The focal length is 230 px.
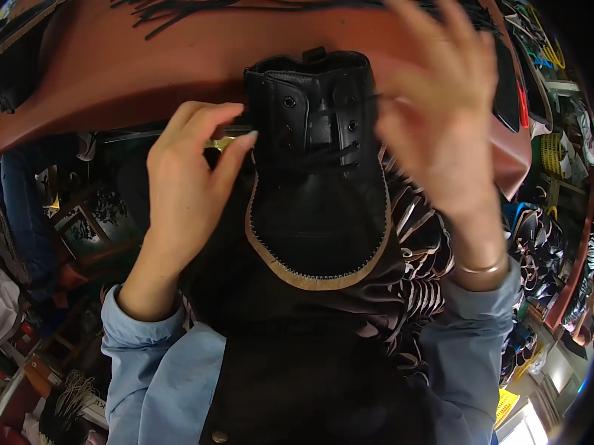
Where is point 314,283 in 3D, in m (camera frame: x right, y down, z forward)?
(0.022, 0.073, 0.268)

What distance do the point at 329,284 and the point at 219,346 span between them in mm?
144

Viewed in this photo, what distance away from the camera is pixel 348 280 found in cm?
26.0

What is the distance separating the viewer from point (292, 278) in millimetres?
271

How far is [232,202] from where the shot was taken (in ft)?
1.017

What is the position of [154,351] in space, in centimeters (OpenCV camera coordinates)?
(-15.1, 14.2, 18.4)

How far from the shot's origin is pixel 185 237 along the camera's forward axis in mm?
140

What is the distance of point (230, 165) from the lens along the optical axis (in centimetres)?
15.5

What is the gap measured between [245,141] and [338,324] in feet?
0.784

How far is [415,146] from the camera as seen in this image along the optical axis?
115 millimetres

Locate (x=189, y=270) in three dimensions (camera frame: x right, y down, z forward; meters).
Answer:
(-0.166, 0.074, 0.320)

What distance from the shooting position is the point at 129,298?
0.169 m

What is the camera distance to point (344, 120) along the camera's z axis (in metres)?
0.175

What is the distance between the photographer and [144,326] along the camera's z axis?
170 mm

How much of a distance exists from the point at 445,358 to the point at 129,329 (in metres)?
0.329
